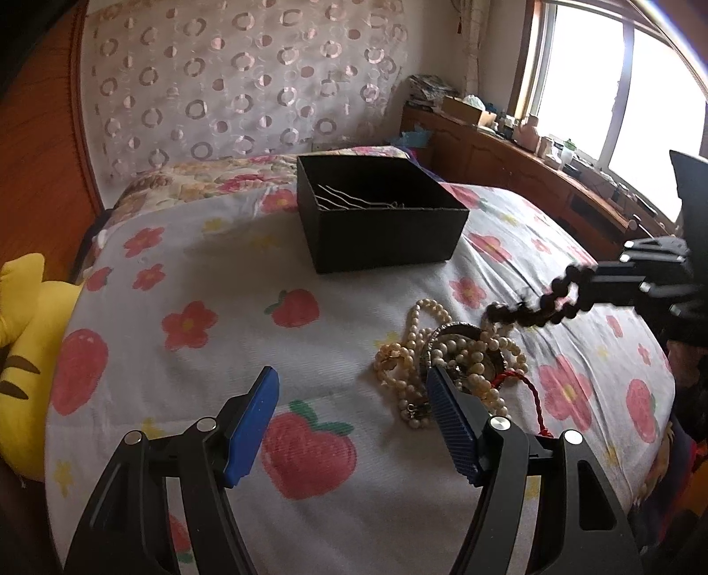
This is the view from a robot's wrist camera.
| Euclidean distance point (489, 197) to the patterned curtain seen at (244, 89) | 182.1 cm |
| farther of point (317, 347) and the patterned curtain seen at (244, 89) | The patterned curtain seen at (244, 89) |
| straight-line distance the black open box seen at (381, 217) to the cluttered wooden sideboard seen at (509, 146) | 155.0 cm |
